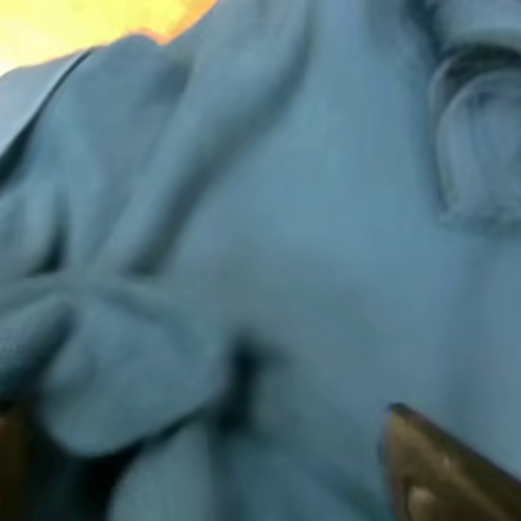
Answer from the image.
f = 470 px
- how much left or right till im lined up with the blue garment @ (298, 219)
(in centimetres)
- It comes to 3.7 cm to the right.
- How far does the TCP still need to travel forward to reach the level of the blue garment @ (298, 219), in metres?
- The blue garment @ (298, 219): 0.104 m.
